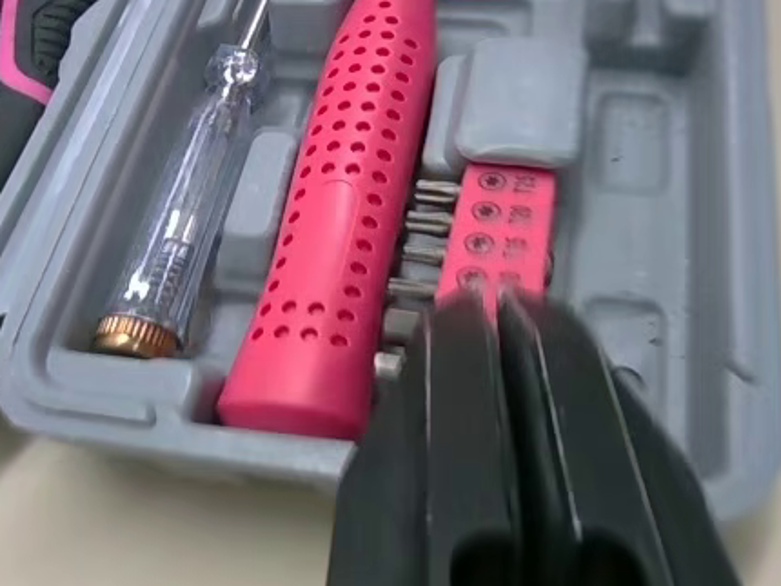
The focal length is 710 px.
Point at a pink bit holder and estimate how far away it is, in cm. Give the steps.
Position in the image: (498, 234)
Edge pixels: (448, 230), (552, 238)
Span in pixels = sqrt((552 - 448)**2 + (238 - 230)**2) = 104 px
Actual span ~ 1.7 cm
Distance from the camera = focal length * actual span / span in pixels = 710 * 1.7 / 104 = 11.6 cm
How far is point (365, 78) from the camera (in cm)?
12.9
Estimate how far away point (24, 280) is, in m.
0.115
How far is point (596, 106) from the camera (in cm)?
14.0
